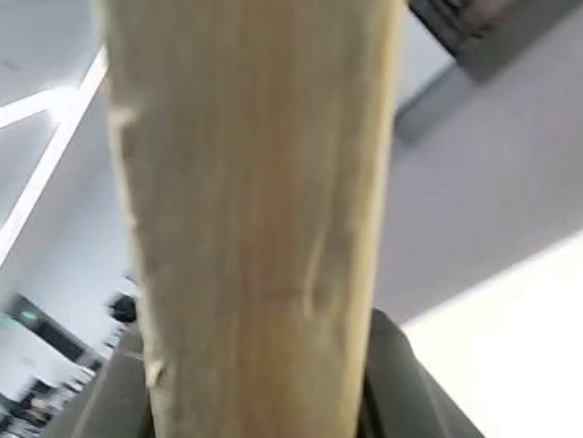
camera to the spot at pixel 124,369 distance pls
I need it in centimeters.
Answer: About 6.3 cm.
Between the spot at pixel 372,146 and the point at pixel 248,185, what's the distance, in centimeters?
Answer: Roughly 1.5 cm in a straight line.
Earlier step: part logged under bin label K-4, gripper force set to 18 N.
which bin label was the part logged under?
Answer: The part was logged under bin label K-4.
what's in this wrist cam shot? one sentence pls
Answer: A piece of wood fills the middle of the view close up, with dark gripper parts at the bottom and a blurry, tilted room with bright strip lights behind it.
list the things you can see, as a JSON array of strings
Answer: ["piece of wood", "dark gripper parts", "ceiling strip lights", "bright white surface", "blurry room background"]
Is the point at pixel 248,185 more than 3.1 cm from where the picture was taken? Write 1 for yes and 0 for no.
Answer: 1
